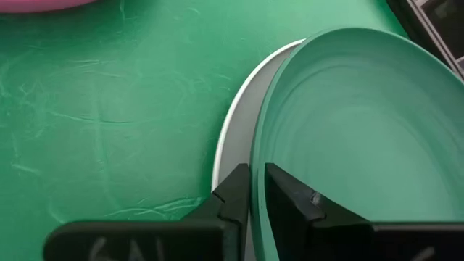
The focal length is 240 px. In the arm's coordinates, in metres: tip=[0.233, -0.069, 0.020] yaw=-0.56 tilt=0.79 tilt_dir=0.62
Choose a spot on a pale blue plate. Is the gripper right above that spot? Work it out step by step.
Pale blue plate: pixel (233, 148)
Spot straight below the gripper: (229, 182)
Gap right in the image ≈ 0.000 m
Gap up in the image ≈ 0.019 m
Image right, in the arm's axes = (cos(yaw), sin(yaw)) = (cos(-0.56), sin(-0.56)) = (0.847, -0.531)
Image up, in the arm's axes = (-sin(yaw), cos(yaw)) = (0.531, 0.847)
Move = gap right × image right + gap up × image up = 0.000 × (0.847, -0.531) + 0.019 × (0.531, 0.847) = (0.010, 0.016) m
Goal = tip + move = (0.233, -0.069) + (0.010, 0.016) = (0.243, -0.053) m
Distance to move = √(0.010² + 0.016²) = 0.019 m
Lined up (within 0.02 m)? 0.019 < 0.02, so yes
